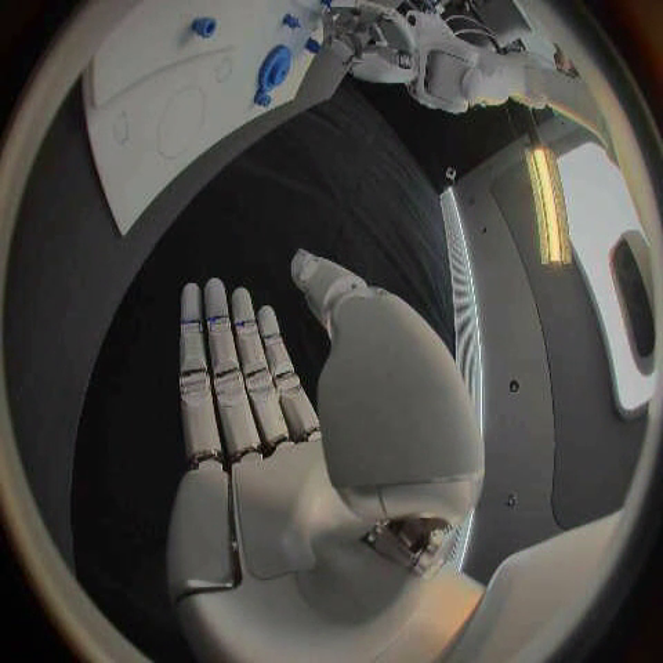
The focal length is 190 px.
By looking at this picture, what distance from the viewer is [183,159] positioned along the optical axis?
0.446 ft
